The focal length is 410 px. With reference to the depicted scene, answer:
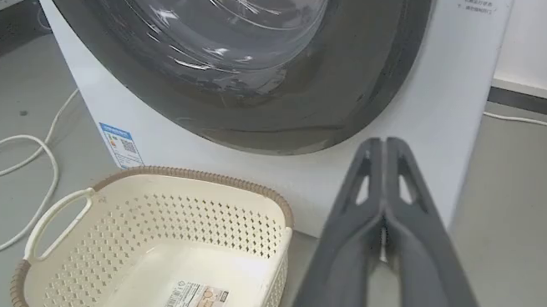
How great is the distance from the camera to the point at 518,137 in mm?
817

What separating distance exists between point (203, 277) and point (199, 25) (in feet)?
1.241

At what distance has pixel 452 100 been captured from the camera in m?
0.374

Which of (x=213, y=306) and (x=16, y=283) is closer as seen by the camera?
(x=16, y=283)

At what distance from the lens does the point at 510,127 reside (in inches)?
33.23

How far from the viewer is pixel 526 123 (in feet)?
2.769

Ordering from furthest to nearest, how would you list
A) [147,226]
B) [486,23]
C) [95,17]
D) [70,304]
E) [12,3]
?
[12,3] → [147,226] → [70,304] → [95,17] → [486,23]

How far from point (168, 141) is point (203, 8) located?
246 millimetres

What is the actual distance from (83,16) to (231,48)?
0.590 ft

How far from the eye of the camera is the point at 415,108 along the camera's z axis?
1.327ft

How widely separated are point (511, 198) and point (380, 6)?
58.2 cm

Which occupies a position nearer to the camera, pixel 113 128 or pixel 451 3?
pixel 451 3

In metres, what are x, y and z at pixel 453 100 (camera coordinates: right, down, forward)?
(0.174, -0.052, 0.373)

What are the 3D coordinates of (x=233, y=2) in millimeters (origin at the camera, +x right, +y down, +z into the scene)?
(-47, -178, 493)

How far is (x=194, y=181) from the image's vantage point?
64.2 centimetres

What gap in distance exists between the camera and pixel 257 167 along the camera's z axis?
0.617 metres

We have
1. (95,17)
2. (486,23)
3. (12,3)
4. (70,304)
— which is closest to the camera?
(486,23)

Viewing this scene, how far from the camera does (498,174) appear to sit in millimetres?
752

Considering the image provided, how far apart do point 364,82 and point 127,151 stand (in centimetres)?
54.5

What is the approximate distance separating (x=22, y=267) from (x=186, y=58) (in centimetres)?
30.8

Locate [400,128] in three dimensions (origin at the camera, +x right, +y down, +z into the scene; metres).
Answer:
(0.138, -0.027, 0.433)

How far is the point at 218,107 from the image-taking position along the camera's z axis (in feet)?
1.644

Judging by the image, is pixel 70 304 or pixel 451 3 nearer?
pixel 451 3
